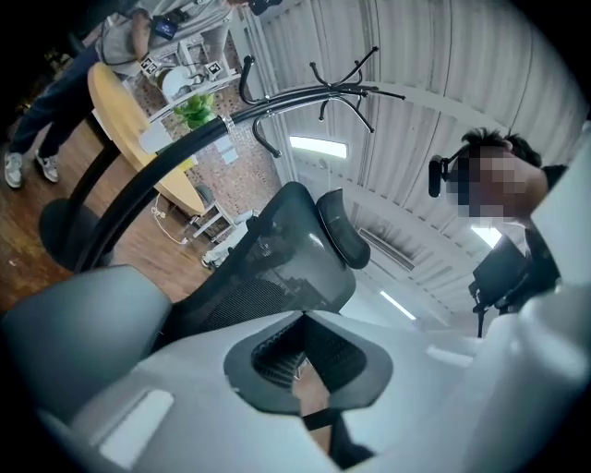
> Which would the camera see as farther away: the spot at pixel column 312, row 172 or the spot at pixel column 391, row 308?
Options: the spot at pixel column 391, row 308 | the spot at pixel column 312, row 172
the spot at pixel column 391, row 308
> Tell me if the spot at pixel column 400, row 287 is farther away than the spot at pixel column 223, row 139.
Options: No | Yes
Yes
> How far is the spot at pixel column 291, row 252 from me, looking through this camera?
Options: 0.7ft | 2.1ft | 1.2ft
1.2ft
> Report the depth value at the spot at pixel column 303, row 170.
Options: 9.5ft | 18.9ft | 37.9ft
9.5ft
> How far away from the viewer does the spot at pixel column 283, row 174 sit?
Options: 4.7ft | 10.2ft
10.2ft
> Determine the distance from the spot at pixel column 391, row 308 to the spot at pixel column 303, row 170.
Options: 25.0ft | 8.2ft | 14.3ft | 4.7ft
14.3ft
